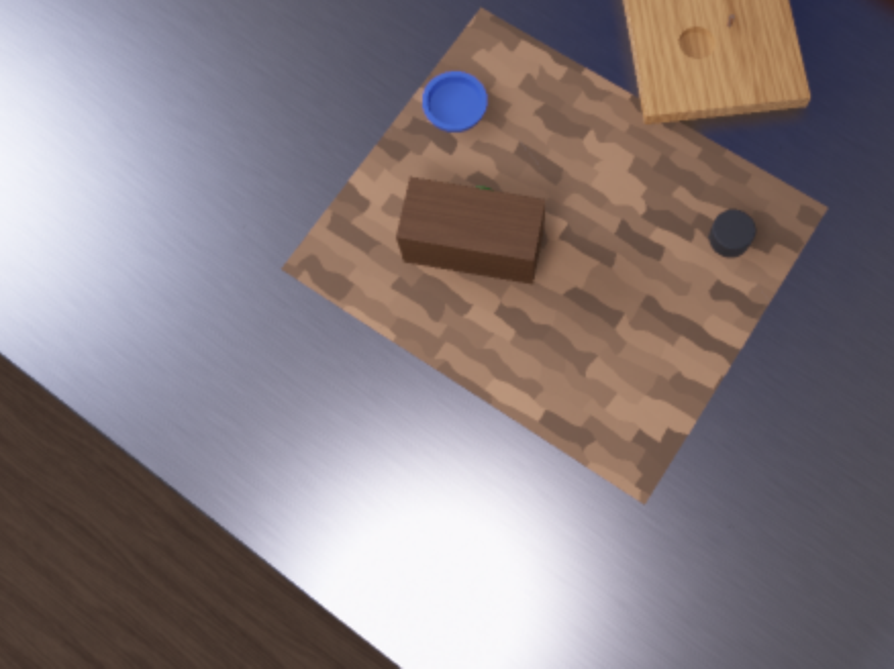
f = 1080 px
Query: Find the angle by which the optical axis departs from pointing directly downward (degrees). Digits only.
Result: 16
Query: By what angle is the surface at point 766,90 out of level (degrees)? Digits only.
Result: 2
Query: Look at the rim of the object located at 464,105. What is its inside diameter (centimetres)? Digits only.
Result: 4.4
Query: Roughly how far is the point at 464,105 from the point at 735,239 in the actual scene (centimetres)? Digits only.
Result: 24.7
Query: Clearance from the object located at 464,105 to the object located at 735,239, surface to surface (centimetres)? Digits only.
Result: 20.5
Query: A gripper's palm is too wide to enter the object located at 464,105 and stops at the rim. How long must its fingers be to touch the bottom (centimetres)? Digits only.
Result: 0.8
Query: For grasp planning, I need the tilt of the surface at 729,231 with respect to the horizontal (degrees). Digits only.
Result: 1
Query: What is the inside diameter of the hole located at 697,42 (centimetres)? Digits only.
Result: 3.0
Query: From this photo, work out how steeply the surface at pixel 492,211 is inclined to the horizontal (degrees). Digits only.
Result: 0
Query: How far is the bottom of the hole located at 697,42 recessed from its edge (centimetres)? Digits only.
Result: 0.9
